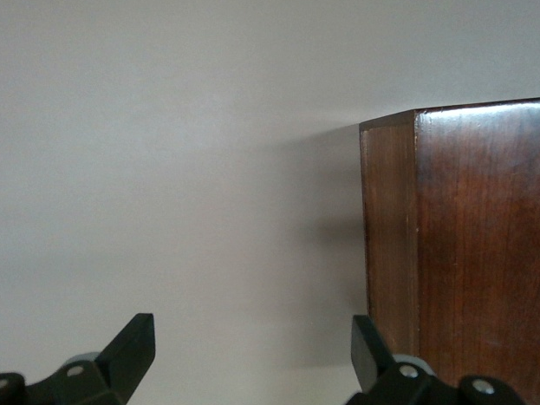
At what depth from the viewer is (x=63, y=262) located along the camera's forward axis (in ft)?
1.84

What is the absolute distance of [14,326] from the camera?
0.58 meters

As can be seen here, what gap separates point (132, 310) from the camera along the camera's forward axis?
57.3 cm

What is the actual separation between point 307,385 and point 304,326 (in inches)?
4.52

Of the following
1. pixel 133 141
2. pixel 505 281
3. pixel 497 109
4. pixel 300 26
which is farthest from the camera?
pixel 133 141

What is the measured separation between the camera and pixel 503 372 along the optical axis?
34.7cm

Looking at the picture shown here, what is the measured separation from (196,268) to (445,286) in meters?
0.38

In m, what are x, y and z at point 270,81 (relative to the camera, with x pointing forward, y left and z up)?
(0.507, 0.000, 0.183)

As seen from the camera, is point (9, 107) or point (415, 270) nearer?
point (415, 270)

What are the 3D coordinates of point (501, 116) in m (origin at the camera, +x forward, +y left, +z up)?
(0.304, -0.213, 0.079)

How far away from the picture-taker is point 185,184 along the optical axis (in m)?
0.54

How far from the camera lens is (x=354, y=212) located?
1.762 feet

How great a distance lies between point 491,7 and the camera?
19.01 inches

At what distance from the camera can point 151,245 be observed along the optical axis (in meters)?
0.55

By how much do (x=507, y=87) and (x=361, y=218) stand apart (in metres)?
0.29

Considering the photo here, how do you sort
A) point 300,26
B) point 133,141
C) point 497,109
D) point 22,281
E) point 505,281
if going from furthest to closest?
point 22,281 > point 133,141 > point 300,26 > point 505,281 > point 497,109

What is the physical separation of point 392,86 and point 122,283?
0.54 m

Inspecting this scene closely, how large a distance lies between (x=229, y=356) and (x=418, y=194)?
0.44 m

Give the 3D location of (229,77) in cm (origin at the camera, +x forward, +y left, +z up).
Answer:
(50.8, 6.1, 18.8)

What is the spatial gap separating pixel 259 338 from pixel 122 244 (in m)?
0.28

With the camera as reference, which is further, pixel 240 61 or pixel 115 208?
pixel 115 208

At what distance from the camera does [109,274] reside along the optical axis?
56.4cm

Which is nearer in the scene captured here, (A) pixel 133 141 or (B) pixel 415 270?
(B) pixel 415 270
